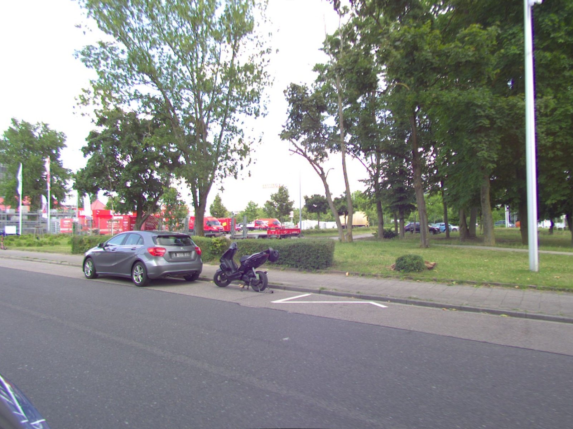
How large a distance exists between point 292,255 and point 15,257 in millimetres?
17979

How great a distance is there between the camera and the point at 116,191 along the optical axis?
88.8 ft

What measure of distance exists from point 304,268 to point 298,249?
0.61 metres

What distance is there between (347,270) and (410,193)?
57.7 ft

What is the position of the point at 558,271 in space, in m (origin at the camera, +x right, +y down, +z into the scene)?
(6.96, 1.43, 9.03)

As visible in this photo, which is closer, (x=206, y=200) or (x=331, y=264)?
(x=331, y=264)

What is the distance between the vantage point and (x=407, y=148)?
695 inches

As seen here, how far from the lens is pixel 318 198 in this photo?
50.3 metres

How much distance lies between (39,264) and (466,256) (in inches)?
744

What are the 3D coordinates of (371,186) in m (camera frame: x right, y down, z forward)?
(6.83, -2.16, 28.37)

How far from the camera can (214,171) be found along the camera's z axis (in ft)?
82.8

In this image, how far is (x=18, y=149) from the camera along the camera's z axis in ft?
215

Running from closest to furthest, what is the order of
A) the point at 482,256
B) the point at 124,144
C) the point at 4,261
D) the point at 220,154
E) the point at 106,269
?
the point at 106,269 → the point at 482,256 → the point at 4,261 → the point at 220,154 → the point at 124,144

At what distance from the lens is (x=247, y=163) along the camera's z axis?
984 inches

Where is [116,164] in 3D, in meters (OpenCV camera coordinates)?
(-12.98, -3.74, 27.54)

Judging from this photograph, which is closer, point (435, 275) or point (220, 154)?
point (435, 275)

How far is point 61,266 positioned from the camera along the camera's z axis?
15678 millimetres

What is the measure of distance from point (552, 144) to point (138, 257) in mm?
17955

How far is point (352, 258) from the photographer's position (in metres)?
13.6

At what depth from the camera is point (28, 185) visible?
74.7 m

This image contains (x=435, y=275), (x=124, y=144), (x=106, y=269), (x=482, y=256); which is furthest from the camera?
(x=124, y=144)

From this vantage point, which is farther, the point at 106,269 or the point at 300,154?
the point at 300,154

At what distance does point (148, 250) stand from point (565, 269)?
11.1m
